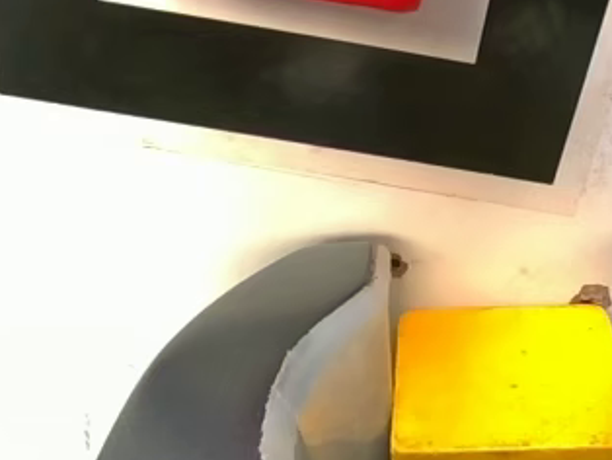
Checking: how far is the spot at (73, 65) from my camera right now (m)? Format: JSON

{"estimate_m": 0.127}

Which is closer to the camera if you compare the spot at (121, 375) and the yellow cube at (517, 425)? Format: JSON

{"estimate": "yellow cube at (517, 425)"}

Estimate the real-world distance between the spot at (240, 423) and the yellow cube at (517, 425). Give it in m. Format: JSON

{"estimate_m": 0.046}

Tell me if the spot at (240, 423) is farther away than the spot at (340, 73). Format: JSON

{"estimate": false}

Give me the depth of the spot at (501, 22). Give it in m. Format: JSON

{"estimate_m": 0.112}

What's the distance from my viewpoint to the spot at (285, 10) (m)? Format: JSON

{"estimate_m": 0.117}

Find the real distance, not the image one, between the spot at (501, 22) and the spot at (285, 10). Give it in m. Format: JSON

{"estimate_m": 0.032}

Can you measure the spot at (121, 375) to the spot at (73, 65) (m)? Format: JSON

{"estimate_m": 0.060}

